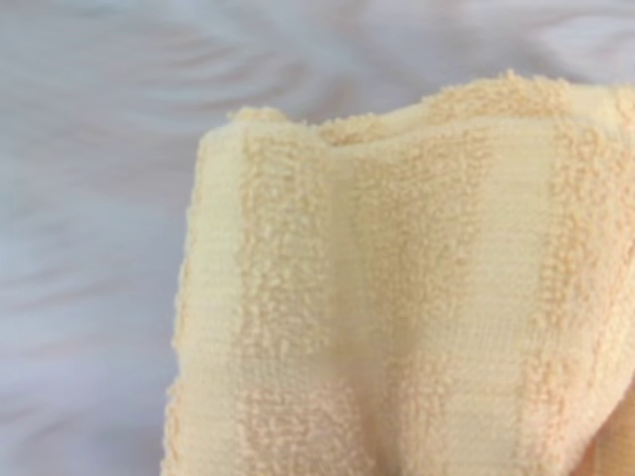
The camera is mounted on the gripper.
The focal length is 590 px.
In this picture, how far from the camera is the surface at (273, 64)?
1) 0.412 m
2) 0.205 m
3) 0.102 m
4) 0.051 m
2

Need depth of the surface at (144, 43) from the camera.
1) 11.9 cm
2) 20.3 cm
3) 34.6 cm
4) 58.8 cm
2

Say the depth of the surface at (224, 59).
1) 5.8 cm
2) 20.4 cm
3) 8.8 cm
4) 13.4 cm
2

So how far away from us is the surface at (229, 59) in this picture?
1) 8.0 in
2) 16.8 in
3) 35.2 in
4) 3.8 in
1

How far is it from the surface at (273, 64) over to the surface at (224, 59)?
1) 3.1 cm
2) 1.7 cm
2

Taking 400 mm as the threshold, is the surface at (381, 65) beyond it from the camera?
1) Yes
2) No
2

